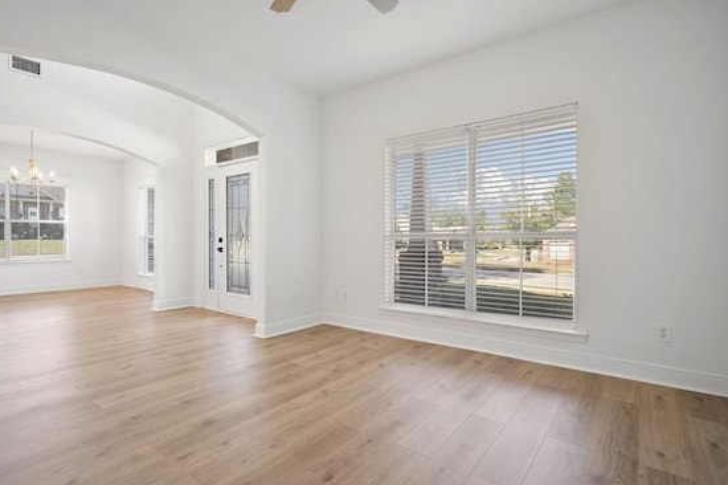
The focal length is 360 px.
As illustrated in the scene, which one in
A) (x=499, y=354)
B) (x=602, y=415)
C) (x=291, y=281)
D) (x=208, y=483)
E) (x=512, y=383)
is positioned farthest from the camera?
(x=291, y=281)

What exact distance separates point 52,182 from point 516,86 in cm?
898

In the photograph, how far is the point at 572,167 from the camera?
3299 millimetres

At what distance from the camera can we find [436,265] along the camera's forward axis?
413cm

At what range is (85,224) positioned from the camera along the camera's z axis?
318 inches

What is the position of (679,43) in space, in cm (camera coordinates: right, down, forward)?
(241, -153, 288)

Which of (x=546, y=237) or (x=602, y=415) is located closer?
(x=602, y=415)

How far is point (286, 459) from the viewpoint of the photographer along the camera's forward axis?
1.86m

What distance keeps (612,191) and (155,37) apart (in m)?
4.20

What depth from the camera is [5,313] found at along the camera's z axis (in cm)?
524

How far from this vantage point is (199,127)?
6036 mm

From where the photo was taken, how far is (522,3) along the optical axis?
2.99 m

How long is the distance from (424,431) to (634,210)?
2466 millimetres

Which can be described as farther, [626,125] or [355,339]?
[355,339]

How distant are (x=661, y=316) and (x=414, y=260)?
2207 millimetres

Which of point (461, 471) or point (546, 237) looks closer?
point (461, 471)

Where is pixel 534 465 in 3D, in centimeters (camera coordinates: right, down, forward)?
(85, 112, 188)

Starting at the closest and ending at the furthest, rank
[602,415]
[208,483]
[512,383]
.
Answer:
[208,483] → [602,415] → [512,383]

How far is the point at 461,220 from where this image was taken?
12.9 feet

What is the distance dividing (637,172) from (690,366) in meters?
1.53

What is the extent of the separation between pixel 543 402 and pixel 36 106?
630 cm

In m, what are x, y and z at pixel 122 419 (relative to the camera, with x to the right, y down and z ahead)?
(-1.53, 1.12, 2.23)

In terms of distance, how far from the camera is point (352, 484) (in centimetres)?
169
